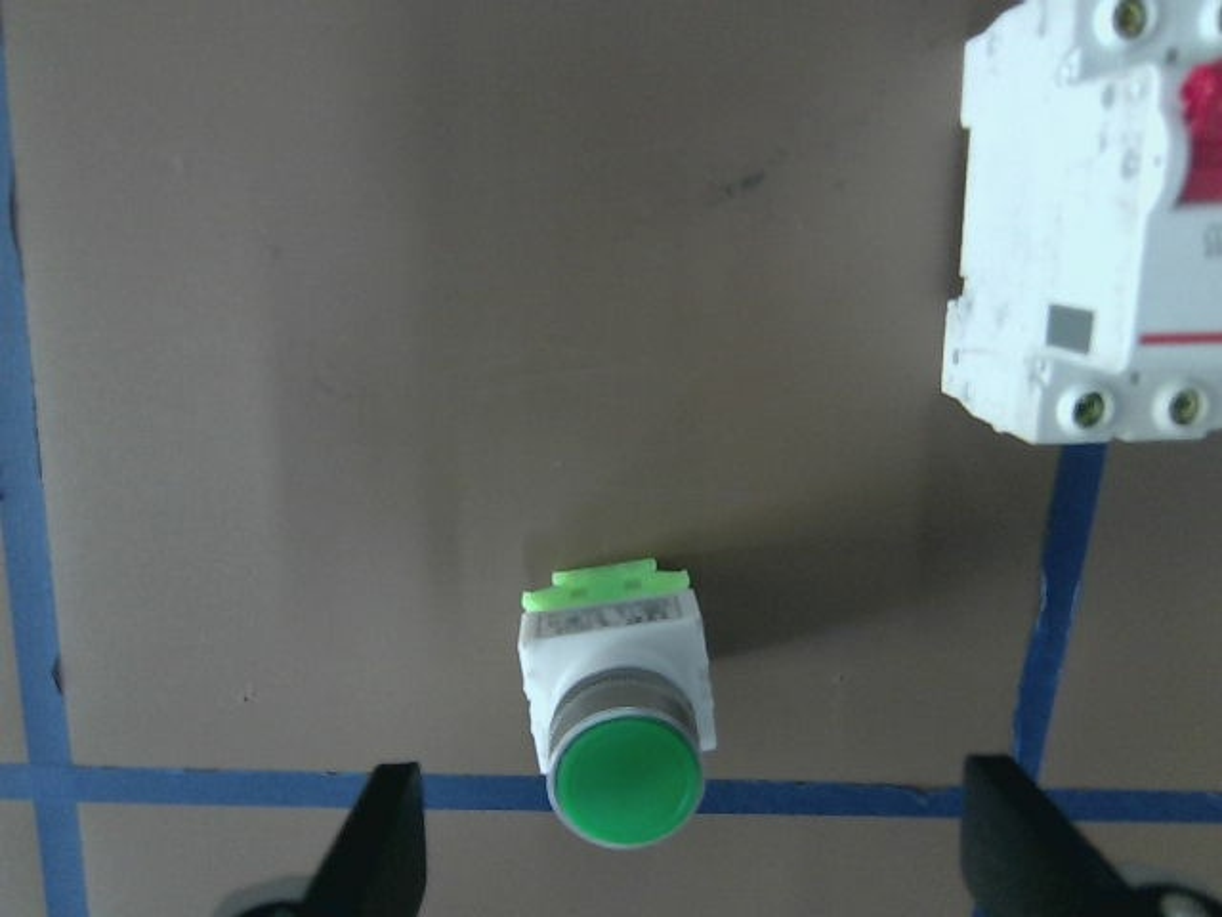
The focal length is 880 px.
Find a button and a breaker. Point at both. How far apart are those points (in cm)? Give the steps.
Button: at (615, 705), depth ~ 15.1 cm
Breaker: at (1093, 218), depth ~ 14.6 cm
Gap across the image ~ 11.4 cm
Depth gap = 15.1 - 14.6 = 0.5 cm
Total distance = sqrt(gap across the image**2 + depth gap**2) = sqrt(11.4**2 + 0.5**2) = 11.4 cm
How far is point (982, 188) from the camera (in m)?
0.181
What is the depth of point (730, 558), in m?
0.209
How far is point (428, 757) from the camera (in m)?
0.218
